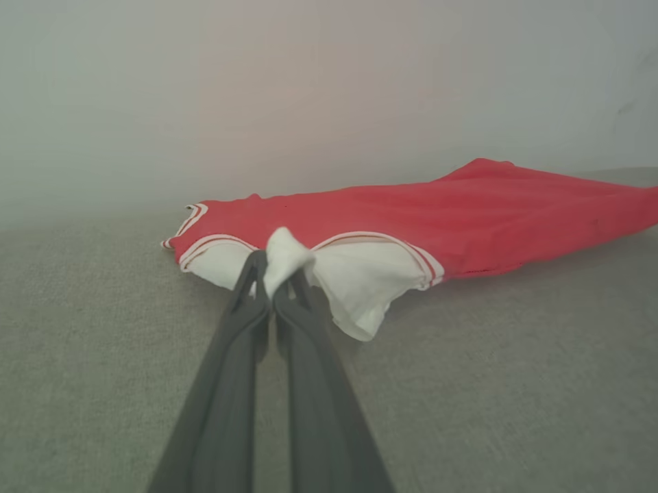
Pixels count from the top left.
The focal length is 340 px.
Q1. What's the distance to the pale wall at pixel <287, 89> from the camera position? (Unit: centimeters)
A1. ~42.7 centimeters

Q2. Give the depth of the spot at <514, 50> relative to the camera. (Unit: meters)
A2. ~0.504 meters

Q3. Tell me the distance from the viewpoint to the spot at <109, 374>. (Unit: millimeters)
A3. ~177 millimeters

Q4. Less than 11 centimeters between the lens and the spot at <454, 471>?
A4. no

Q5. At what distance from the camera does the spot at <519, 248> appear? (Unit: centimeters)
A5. ~26.4 centimeters

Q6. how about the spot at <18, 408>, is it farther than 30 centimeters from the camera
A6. no

